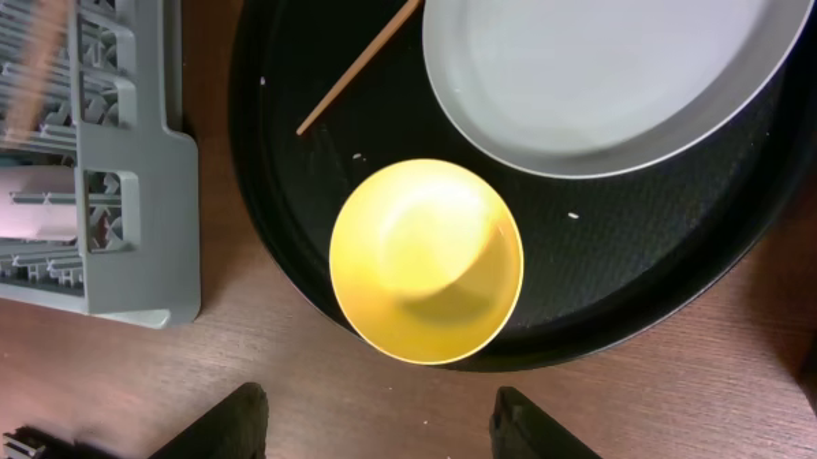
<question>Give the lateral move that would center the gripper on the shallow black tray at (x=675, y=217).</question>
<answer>16 cm right</answer>
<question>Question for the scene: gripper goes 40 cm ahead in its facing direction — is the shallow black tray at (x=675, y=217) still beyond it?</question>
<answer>no</answer>
